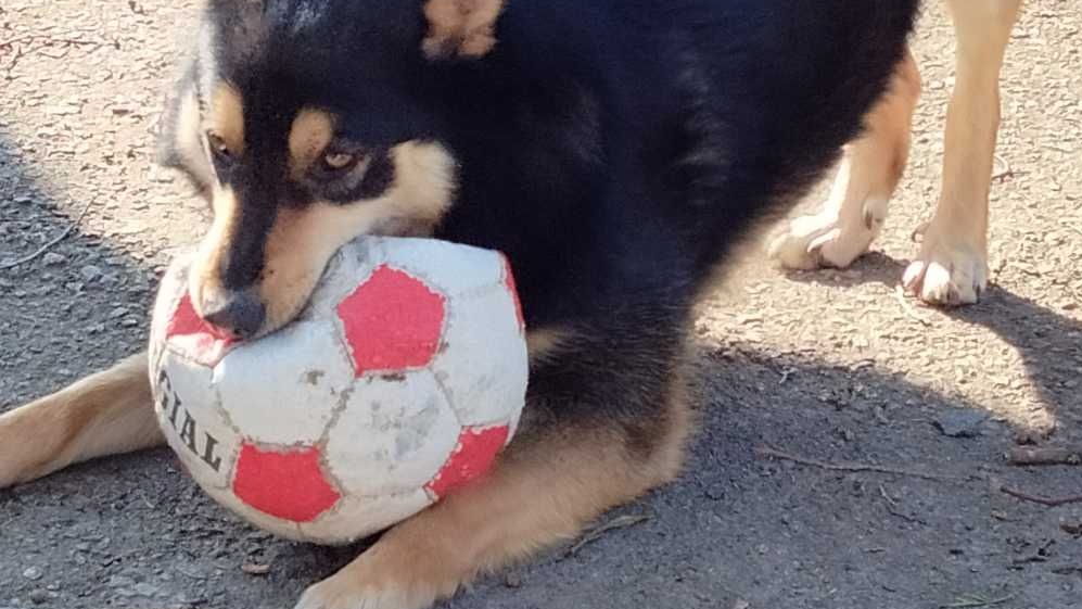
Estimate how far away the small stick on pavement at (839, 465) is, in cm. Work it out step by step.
Edges: (758, 452), (937, 482)
Physical span ≈ 34.8 cm
Apparent span = sqrt((937 - 758)^2 + (482 - 452)^2) = 181 px
Focal length ≈ 1830 px
Depth = focal length * physical span / apparent span = 1830 * 34.8 / 181 = 351.8 cm
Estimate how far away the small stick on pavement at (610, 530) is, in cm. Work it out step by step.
Edges: (564, 555), (648, 513)
Physical span ≈ 17.1 cm
Apparent span = sqrt((648 - 564)^2 + (555 - 513)^2) = 94 px
Depth = focal length * physical span / apparent span = 1830 * 17.1 / 94 = 332.9 cm
